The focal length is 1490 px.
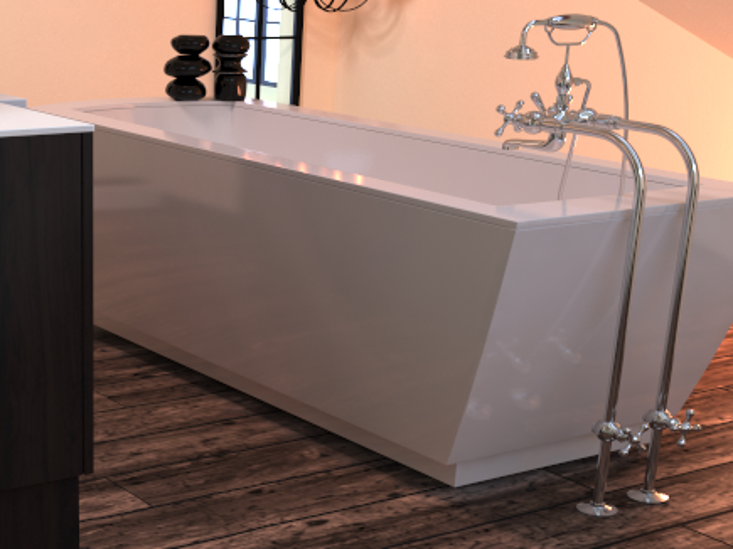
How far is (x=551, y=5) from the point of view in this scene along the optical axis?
5881 millimetres

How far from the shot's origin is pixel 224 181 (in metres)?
3.69

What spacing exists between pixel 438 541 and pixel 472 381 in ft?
1.09

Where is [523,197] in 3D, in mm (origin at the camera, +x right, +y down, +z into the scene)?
(391, -189, 3902)

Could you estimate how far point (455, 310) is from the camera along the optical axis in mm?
3088

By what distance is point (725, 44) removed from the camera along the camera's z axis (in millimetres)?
4269

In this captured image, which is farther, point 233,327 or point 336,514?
point 233,327

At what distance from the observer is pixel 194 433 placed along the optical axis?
11.9ft

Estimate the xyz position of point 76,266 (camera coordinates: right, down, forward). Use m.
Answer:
(-0.51, -0.02, 2.60)

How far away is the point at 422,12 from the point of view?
21.1 feet

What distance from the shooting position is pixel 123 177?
13.4ft

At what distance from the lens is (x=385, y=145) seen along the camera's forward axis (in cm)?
430

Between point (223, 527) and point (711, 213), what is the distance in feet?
4.01

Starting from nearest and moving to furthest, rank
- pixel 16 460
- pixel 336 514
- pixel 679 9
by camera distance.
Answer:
pixel 16 460, pixel 336 514, pixel 679 9

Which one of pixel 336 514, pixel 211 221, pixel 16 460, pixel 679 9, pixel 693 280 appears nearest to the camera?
pixel 16 460

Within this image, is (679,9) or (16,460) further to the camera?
(679,9)

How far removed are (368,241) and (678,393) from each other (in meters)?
0.86

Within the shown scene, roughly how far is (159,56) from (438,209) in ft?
11.4

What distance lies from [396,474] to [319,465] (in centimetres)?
18

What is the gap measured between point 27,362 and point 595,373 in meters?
1.32

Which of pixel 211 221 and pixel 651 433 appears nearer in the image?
pixel 651 433

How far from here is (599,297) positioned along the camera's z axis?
318cm

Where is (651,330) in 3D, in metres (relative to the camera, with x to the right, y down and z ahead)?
(0.62, 0.13, 3.36)
